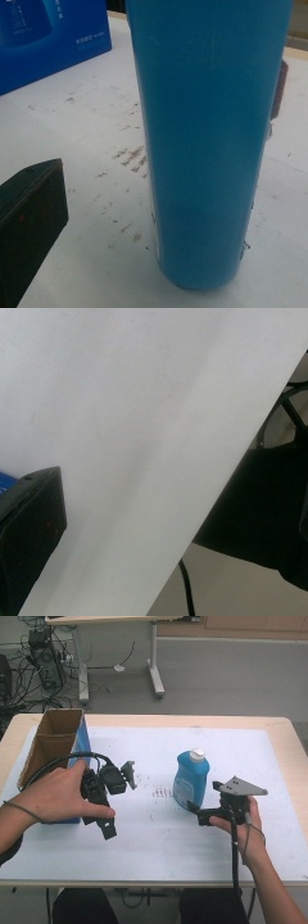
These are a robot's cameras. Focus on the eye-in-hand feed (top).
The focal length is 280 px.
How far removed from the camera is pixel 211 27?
0.076m

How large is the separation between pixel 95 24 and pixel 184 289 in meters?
0.407

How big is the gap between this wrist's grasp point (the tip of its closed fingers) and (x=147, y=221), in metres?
0.106

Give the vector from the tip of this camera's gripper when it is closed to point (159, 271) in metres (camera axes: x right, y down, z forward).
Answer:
(-0.011, 0.066, 0.065)

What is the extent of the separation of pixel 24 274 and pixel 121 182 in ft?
0.547

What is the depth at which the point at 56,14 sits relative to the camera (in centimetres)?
39.0

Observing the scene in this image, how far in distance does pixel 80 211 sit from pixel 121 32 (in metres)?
0.411

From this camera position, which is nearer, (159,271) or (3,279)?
(3,279)

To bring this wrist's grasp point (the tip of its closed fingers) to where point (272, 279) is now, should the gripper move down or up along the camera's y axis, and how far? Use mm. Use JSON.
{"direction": "down", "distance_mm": 67}

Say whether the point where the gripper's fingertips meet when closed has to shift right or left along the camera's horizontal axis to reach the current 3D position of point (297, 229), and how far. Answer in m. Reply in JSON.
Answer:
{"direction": "right", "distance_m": 0.086}

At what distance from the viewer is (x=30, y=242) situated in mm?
74

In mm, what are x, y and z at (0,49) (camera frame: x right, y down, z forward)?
(-192, -131, 356)

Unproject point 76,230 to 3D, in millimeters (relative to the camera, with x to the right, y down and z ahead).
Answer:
(-57, 56, 207)

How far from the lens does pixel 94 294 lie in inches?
6.73

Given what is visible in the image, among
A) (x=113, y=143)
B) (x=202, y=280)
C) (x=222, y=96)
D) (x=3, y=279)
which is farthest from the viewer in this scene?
(x=113, y=143)

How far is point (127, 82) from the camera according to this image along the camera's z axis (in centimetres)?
37.9

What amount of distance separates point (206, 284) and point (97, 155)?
0.158 metres

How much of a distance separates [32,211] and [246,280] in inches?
5.56

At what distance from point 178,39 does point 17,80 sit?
36.6 centimetres

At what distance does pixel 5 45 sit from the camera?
0.360 metres

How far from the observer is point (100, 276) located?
179 millimetres

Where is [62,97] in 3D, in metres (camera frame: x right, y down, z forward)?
(-0.117, -0.071, 0.362)

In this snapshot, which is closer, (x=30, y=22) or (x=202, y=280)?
(x=202, y=280)

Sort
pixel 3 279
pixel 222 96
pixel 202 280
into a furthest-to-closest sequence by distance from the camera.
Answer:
1. pixel 202 280
2. pixel 222 96
3. pixel 3 279

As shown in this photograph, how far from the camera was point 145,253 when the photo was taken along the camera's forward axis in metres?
0.187

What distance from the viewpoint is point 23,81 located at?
0.392 meters
